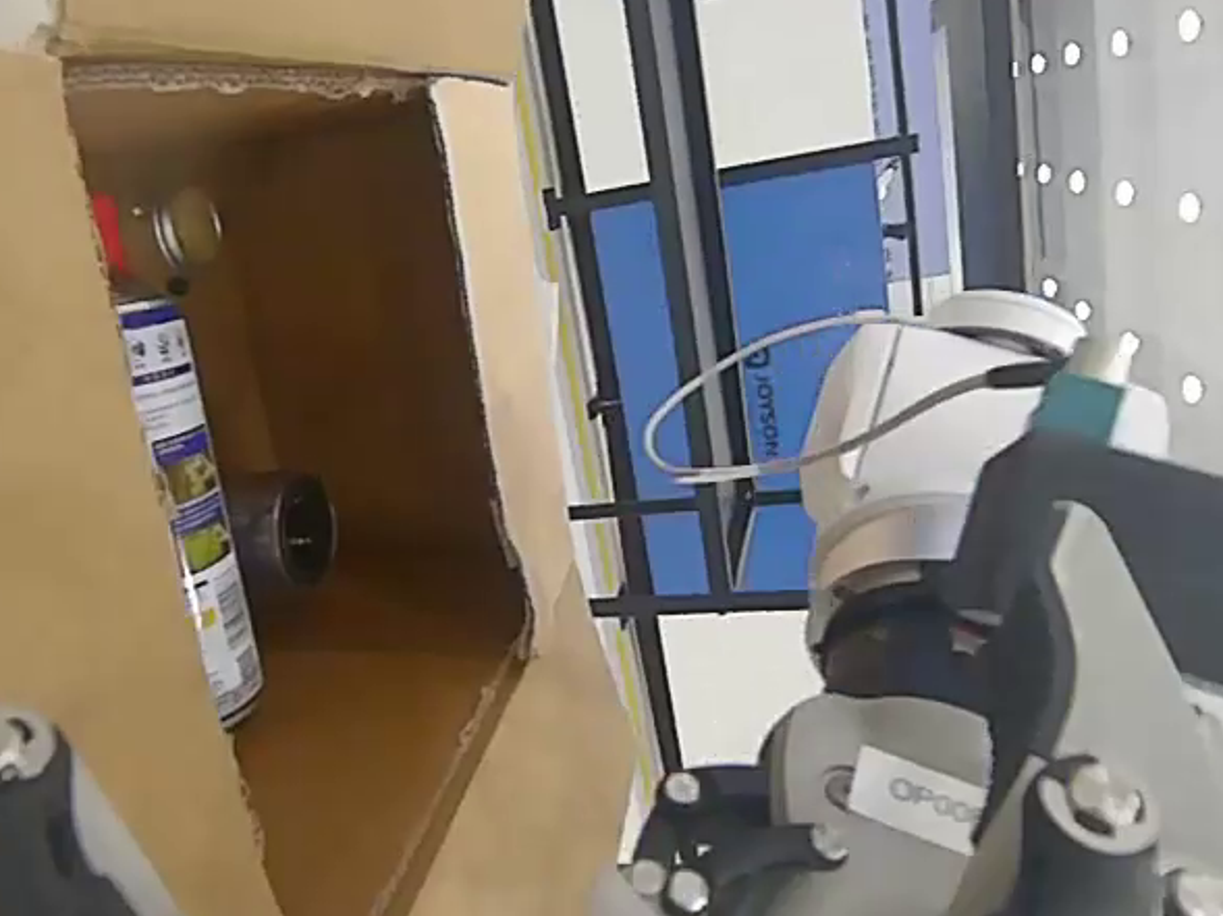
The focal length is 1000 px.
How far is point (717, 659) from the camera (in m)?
3.539
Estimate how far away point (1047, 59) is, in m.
5.922
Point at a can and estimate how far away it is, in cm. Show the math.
Location: (150, 322)
Opposite edges: (146, 297), (240, 718)
Size in the image = sqrt((240 - 146)**2 + (718 - 297)**2) = 431 px
Real size ~ 15.4 cm
Depth = focal length * real size / size in the image = 1000 * 15.4 / 431 = 35.7 cm
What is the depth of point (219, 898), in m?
0.198
